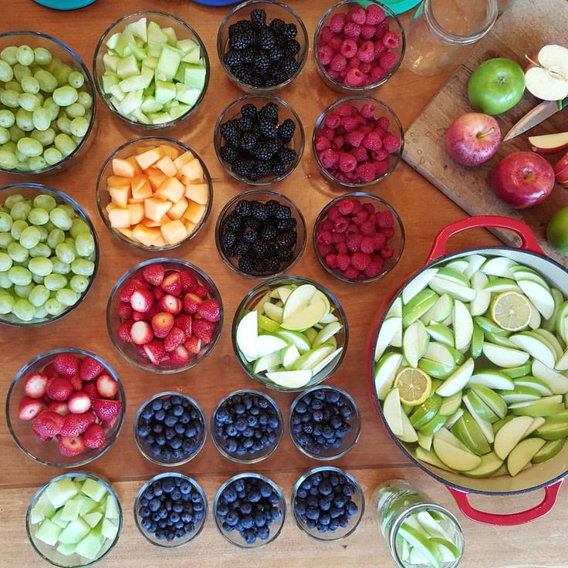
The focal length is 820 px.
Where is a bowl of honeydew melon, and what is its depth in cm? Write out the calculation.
Position in the image: (151, 69)
Edges: (113, 25), (190, 114)
Apparent size = sqrt((190 - 113)**2 + (114 - 25)**2) = 118 px
Actual size ~ 15.9 cm
Distance from the camera = focal length * actual size / apparent size = 820 * 15.9 / 118 = 110.5 cm
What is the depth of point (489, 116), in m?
1.110
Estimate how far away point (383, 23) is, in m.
1.136
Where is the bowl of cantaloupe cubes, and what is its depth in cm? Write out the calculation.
Position in the image: (153, 194)
Edges: (99, 175), (209, 209)
Apparent size = sqrt((209 - 99)**2 + (209 - 175)**2) = 115 px
Actual size ~ 15.4 cm
Distance from the camera = focal length * actual size / apparent size = 820 * 15.4 / 115 = 109.8 cm
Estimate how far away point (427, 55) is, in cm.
116.9
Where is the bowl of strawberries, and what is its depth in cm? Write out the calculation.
Position in the image: (65, 408)
Edges: (21, 450), (108, 365)
Apparent size = sqrt((108 - 21)**2 + (450 - 365)**2) = 122 px
Actual size ~ 16.3 cm
Distance from the camera = focal length * actual size / apparent size = 820 * 16.3 / 122 = 109.6 cm
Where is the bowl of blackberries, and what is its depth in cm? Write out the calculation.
Position in the image: (258, 139)
Edges: (238, 99), (279, 180)
Apparent size = sqrt((279 - 238)**2 + (180 - 99)**2) = 91 px
Actual size ~ 12.4 cm
Distance from the camera = focal length * actual size / apparent size = 820 * 12.4 / 91 = 111.7 cm
